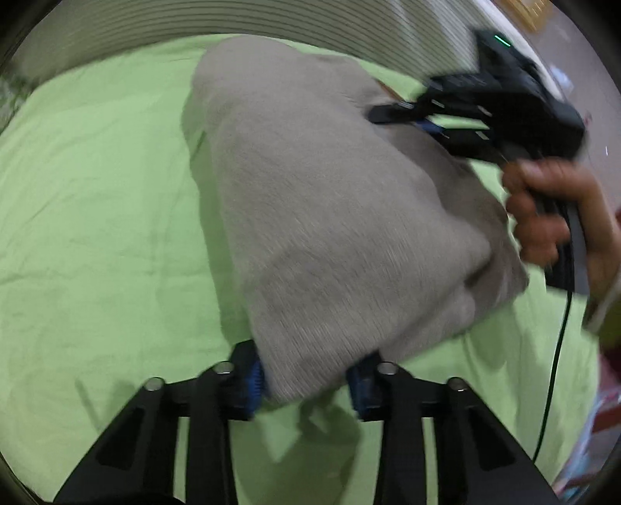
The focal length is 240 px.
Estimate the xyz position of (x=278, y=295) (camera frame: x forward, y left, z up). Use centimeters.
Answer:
(8.6, 1.1, -1.4)

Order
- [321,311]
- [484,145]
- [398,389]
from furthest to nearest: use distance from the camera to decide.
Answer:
[484,145]
[321,311]
[398,389]

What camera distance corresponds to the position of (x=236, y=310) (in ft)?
0.423

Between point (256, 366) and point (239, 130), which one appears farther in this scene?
point (239, 130)

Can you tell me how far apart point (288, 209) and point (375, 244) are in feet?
0.121

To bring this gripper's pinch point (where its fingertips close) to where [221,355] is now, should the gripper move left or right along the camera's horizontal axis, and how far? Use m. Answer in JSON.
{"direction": "left", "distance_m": 0.047}

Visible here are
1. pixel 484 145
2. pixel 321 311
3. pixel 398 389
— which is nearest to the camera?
pixel 398 389

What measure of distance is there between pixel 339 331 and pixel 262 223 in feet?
0.165

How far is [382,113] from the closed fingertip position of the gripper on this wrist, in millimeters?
159

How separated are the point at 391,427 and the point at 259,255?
7.4 cm

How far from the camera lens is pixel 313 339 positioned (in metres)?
0.082

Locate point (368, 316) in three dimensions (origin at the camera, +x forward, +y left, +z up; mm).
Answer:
(88, -23, -22)

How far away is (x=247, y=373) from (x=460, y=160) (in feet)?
0.676

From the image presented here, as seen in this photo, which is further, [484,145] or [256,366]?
[484,145]

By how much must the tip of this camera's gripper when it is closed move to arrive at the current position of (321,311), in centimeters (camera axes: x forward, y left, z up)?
(-4.5, -0.5, 1.5)

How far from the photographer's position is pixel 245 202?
0.318 feet

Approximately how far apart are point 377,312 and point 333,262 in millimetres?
27

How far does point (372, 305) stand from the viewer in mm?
90

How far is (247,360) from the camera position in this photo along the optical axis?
79 mm

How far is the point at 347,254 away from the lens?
0.291ft

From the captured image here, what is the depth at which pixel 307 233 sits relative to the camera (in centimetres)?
8.8

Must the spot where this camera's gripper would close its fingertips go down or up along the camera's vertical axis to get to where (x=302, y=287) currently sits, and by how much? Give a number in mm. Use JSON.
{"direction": "up", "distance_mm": 24}

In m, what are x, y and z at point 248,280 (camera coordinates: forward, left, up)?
(0.091, 0.023, -0.009)

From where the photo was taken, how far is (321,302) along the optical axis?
0.282 ft

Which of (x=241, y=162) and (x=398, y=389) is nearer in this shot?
(x=398, y=389)

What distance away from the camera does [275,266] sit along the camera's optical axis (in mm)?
87

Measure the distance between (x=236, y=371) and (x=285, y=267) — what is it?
1.60 inches
